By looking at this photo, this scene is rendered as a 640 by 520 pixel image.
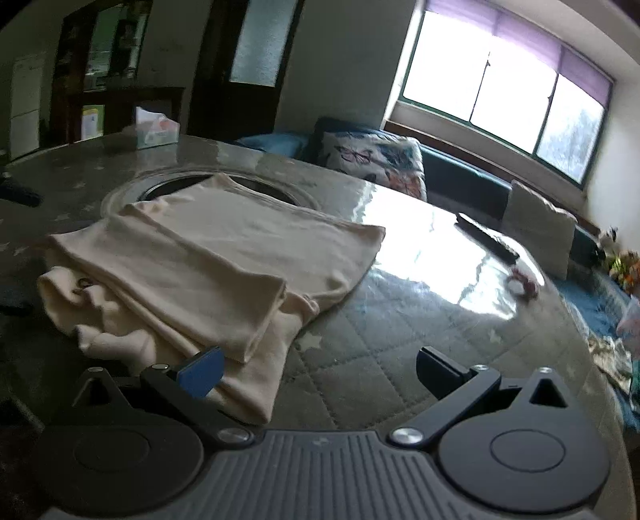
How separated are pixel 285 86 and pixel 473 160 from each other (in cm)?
154.6

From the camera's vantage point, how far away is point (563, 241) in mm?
1497

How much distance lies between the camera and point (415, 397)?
0.197 meters

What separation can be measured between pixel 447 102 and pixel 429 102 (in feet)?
0.552

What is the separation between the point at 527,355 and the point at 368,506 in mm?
321

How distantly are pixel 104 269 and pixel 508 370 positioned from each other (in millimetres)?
372

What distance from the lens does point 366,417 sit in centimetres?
17.7

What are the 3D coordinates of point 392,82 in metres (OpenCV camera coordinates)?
(0.488, -1.335, 1.667)

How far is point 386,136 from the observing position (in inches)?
65.70

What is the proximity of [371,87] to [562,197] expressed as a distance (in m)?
2.062

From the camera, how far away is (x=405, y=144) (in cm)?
161.8

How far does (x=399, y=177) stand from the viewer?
156.7 cm

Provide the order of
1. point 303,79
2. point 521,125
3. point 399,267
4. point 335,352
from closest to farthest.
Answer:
point 335,352
point 399,267
point 303,79
point 521,125

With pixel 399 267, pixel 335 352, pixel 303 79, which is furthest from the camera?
pixel 303 79

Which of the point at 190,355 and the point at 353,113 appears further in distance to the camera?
the point at 353,113

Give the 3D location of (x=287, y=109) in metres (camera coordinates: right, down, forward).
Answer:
(-0.252, -1.248, 1.949)

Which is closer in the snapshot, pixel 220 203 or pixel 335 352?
pixel 335 352

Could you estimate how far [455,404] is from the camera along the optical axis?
67 millimetres

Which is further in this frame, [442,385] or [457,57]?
[457,57]

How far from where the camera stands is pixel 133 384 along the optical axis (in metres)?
0.076

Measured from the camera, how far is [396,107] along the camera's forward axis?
2.238 meters

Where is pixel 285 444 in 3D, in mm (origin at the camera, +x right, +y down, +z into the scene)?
(-7, 34, 54)

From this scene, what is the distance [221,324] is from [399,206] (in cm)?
46.8
